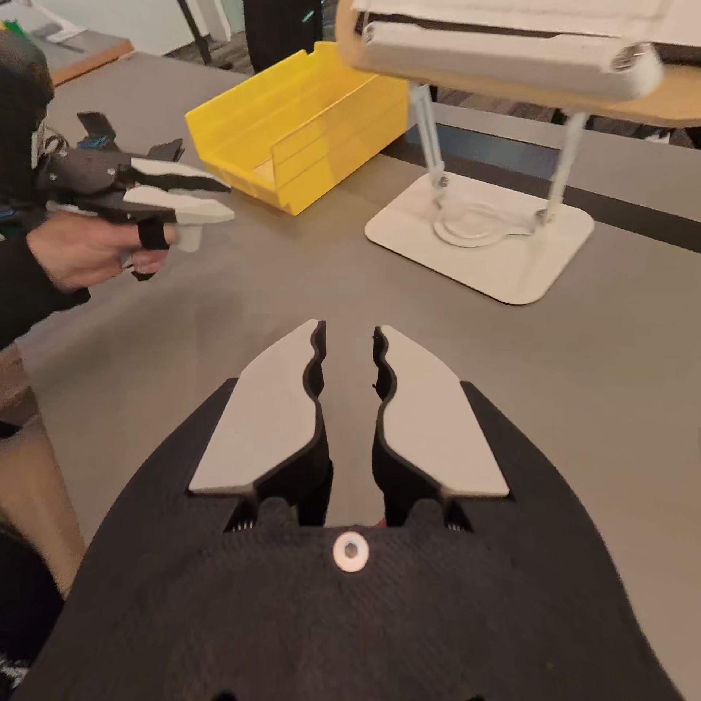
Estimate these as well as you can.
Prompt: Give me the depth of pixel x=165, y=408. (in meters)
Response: 0.298 m

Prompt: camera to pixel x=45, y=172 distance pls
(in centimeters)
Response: 24.7 cm

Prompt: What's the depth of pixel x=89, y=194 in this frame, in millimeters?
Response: 250 mm

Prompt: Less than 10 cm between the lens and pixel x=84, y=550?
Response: No

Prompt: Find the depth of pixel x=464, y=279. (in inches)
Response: 12.5 in

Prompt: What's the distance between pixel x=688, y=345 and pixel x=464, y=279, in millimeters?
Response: 189 mm

